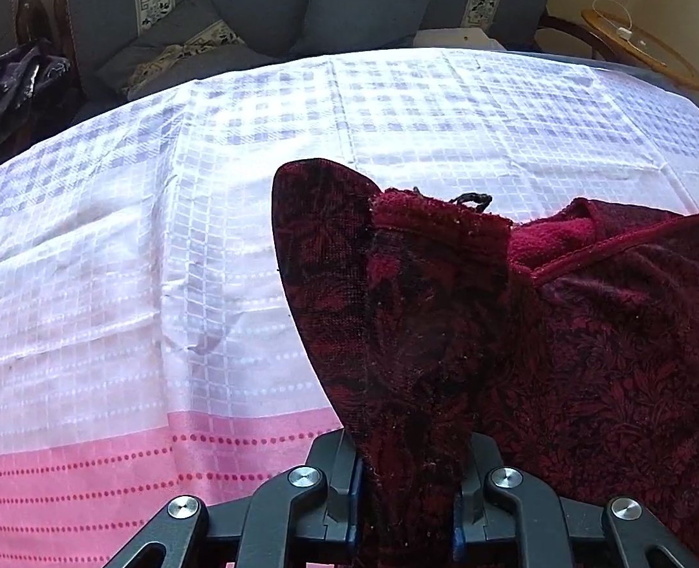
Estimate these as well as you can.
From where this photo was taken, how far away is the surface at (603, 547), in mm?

53 mm

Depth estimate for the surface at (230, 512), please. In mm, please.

73 mm

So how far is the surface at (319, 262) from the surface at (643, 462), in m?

0.206 m

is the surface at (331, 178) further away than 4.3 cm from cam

yes

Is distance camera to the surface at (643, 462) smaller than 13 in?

yes

